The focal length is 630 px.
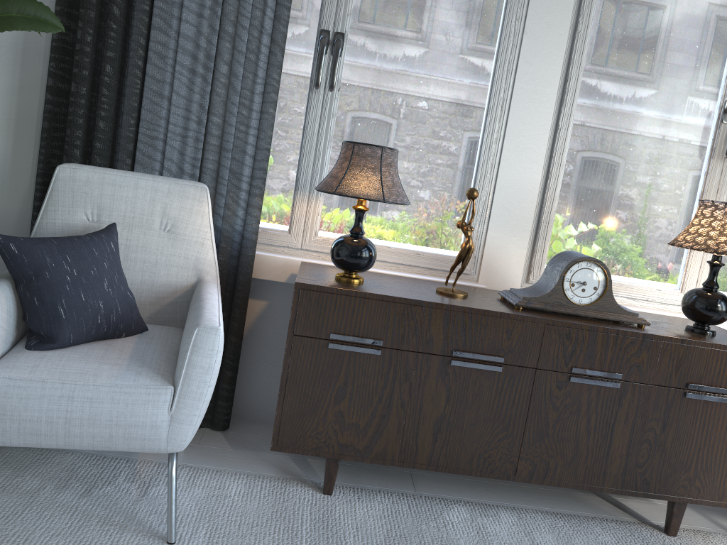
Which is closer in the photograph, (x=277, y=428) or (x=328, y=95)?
(x=277, y=428)

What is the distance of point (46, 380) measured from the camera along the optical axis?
1.37 m

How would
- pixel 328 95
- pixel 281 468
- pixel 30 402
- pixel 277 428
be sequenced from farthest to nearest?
1. pixel 328 95
2. pixel 281 468
3. pixel 277 428
4. pixel 30 402

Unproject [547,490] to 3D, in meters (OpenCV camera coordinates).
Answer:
(0.61, 0.80, 2.07)

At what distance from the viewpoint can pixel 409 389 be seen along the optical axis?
5.72 ft

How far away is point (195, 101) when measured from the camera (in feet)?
6.34

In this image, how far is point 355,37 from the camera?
2116mm

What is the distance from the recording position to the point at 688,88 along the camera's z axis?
220 cm

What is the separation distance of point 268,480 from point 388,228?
907 mm

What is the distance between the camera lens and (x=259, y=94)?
2003mm

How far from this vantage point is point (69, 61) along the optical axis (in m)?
1.96

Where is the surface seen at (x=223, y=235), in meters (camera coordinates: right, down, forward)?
(-0.45, -0.04, 2.01)

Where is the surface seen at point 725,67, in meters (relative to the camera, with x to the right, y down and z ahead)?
(1.26, -0.63, 2.19)

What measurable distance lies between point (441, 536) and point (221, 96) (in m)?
1.42

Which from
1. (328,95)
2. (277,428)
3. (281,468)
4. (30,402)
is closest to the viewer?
(30,402)

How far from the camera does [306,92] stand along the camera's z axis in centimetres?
213

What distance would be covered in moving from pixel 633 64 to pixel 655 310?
34.1 inches

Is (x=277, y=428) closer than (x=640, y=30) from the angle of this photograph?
Yes

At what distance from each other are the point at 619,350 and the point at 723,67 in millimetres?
1149

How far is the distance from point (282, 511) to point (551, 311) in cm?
94

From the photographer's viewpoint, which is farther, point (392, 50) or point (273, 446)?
point (392, 50)

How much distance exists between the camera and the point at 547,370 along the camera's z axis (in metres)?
1.77

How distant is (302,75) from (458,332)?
102cm
